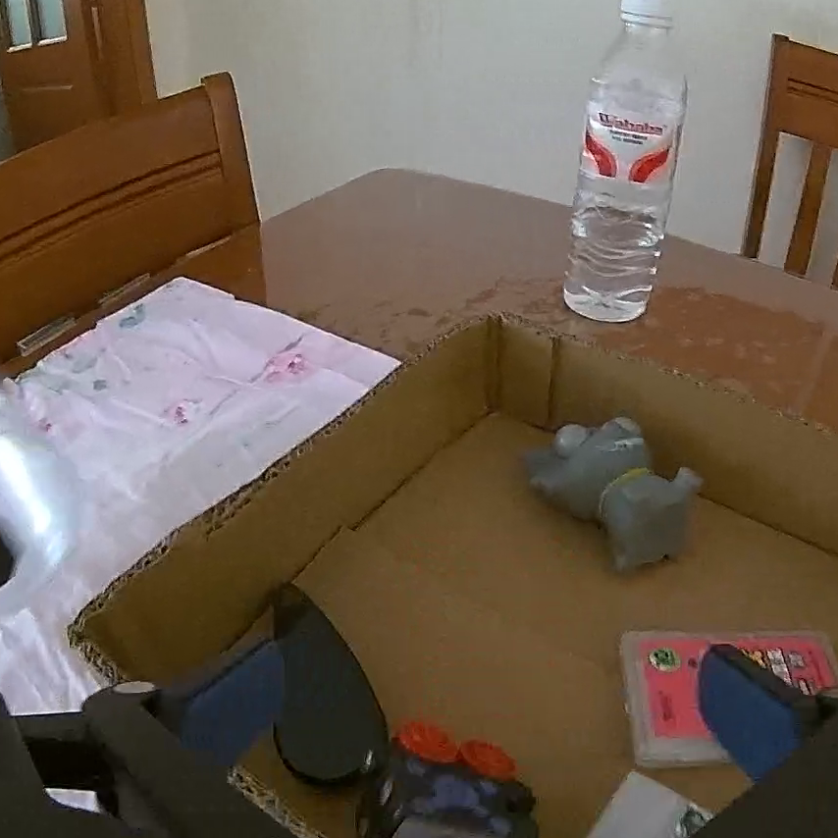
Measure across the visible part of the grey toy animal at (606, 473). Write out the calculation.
Actual span ≈ 7.2 cm
Opposite edges: (560, 429), (682, 546)
Apparent span = √((682 − 560)² + (546 − 429)²) = 169 px
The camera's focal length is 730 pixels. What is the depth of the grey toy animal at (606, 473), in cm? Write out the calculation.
Depth = focal length × actual span / apparent span = 730 × 7.2 / 169 = 31.1 cm
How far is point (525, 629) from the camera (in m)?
0.282
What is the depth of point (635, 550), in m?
0.296
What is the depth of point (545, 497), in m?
0.341
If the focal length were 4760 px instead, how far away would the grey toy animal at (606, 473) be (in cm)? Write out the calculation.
Depth = focal length × actual span / apparent span = 4760 × 7.2 / 169 = 202.8 cm
